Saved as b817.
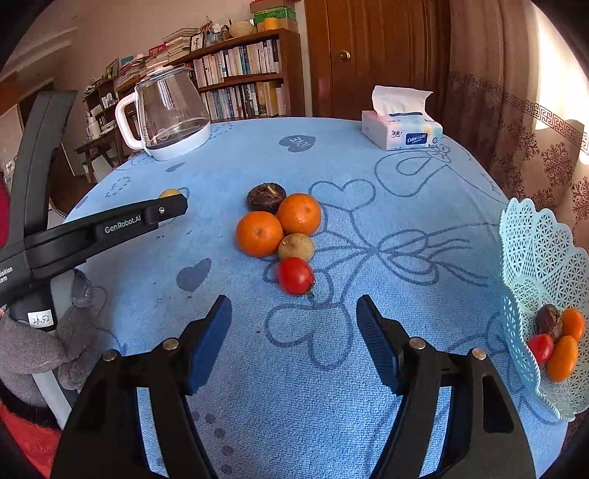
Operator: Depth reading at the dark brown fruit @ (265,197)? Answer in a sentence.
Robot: The range from the camera to the dark brown fruit @ (265,197) is 0.223 m.
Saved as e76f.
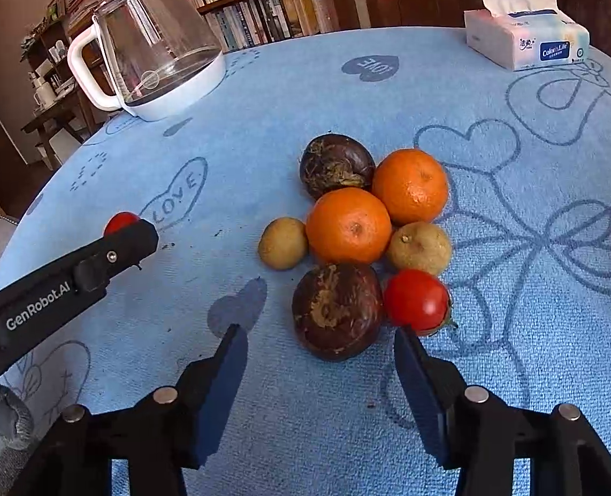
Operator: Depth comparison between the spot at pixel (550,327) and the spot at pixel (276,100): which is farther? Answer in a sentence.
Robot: Of the pair the spot at pixel (550,327) and the spot at pixel (276,100), the one farther out is the spot at pixel (276,100).
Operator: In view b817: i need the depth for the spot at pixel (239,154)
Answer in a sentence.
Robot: The spot at pixel (239,154) appears at a camera distance of 0.346 m.
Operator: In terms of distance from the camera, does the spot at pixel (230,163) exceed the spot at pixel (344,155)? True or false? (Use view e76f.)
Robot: True.
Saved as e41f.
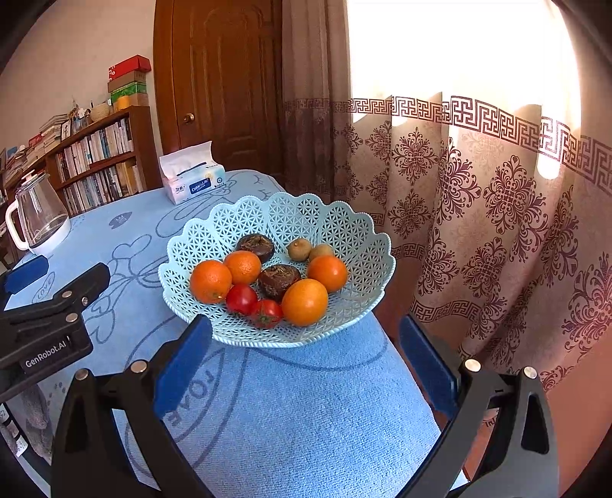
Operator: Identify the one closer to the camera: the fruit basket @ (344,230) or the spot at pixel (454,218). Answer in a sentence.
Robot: Between the fruit basket @ (344,230) and the spot at pixel (454,218), the one closer to the camera is the fruit basket @ (344,230).
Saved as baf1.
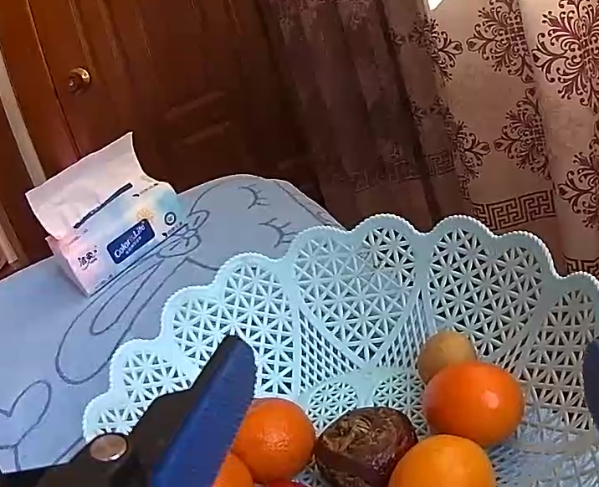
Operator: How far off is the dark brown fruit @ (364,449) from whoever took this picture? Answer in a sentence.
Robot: The dark brown fruit @ (364,449) sits 0.182 m from the camera.
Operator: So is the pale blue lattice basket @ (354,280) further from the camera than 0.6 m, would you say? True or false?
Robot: False.
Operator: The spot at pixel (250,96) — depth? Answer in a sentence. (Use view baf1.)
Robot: The distance from the camera to the spot at pixel (250,96) is 1.402 m.
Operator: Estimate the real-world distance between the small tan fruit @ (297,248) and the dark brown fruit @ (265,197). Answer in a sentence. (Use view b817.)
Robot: In the real scene, the small tan fruit @ (297,248) and the dark brown fruit @ (265,197) are separated by 0.077 m, point to point.
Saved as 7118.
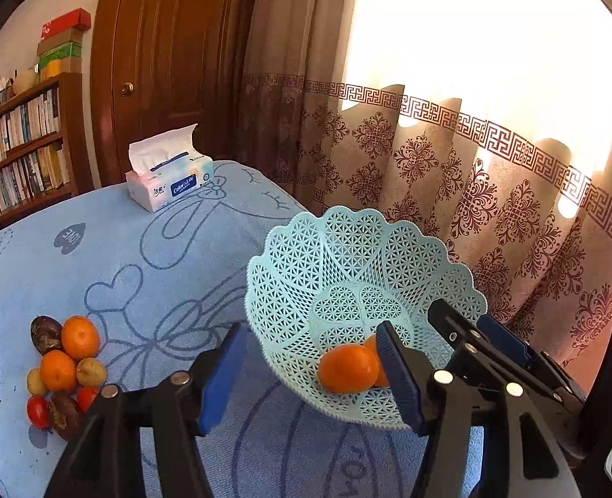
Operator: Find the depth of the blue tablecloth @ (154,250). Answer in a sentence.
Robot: Measured from the camera, the blue tablecloth @ (154,250) is 0.268 m away.
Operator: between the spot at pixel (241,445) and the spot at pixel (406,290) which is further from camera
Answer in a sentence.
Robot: Of the two, the spot at pixel (241,445) and the spot at pixel (406,290), the farther is the spot at pixel (406,290).
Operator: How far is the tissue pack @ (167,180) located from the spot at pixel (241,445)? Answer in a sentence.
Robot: As the crow flies, the tissue pack @ (167,180) to the spot at pixel (241,445) is 0.343 m.
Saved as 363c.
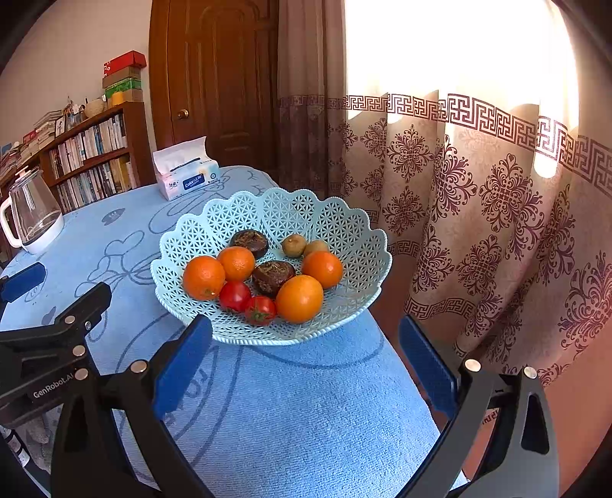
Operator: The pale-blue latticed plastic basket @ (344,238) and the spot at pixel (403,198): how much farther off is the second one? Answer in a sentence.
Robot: Subtracting the depth of the pale-blue latticed plastic basket @ (344,238) from that of the spot at pixel (403,198) gives 0.296 m.
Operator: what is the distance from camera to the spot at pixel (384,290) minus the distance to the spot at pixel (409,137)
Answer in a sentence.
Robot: Along the optical axis, the spot at pixel (384,290) is offset behind the spot at pixel (409,137) by 0.274 m.
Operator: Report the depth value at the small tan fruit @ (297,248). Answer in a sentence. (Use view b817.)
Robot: Seen from the camera, the small tan fruit @ (297,248) lies at a depth of 0.172 m.
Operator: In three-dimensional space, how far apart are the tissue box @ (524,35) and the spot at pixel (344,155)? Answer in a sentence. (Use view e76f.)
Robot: The direct distance between the tissue box @ (524,35) and the spot at pixel (344,155) works out to 0.246 m.
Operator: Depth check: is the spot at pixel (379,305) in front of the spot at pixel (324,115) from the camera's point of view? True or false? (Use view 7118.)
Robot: True.
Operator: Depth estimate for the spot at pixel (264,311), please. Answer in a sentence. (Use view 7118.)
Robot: From the lens, the spot at pixel (264,311) is about 0.176 m away.
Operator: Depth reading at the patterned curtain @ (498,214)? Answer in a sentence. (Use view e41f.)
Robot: The range from the camera to the patterned curtain @ (498,214) is 0.314 m.
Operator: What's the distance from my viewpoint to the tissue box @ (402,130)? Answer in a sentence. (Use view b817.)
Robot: The tissue box @ (402,130) sits 0.298 m from the camera.
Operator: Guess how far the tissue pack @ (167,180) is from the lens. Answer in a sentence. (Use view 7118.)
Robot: The image puts the tissue pack @ (167,180) at a depth of 0.329 m.
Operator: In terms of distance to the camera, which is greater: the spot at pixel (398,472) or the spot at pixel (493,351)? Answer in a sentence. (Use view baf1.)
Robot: Of the spot at pixel (398,472) and the spot at pixel (493,351), the more distant from the viewpoint is the spot at pixel (493,351).
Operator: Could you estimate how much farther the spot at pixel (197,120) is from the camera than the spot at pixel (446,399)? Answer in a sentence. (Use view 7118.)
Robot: The extra depth of the spot at pixel (197,120) over the spot at pixel (446,399) is 1.064 m.
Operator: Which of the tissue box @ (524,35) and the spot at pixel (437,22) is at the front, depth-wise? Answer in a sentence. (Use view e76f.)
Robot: Between the tissue box @ (524,35) and the spot at pixel (437,22), the one closer to the camera is the tissue box @ (524,35).
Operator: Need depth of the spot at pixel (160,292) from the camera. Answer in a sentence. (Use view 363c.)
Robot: By my estimate, the spot at pixel (160,292) is 0.148 m from the camera.
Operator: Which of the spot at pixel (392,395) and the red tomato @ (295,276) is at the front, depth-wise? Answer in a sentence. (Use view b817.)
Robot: Between the spot at pixel (392,395) and the red tomato @ (295,276), the one more in the foreground is the spot at pixel (392,395).
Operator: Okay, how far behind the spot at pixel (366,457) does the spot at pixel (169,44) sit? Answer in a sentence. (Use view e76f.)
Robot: The camera's distance to the spot at pixel (169,44) is greater than its distance to the spot at pixel (366,457) by 0.218 m.
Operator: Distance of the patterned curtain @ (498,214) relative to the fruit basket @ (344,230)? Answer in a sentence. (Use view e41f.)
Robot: Between the fruit basket @ (344,230) and the patterned curtain @ (498,214), the distance is 0.310 m.
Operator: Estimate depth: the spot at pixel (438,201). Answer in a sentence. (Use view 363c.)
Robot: The estimated depth of the spot at pixel (438,201) from the camera is 0.338 m.
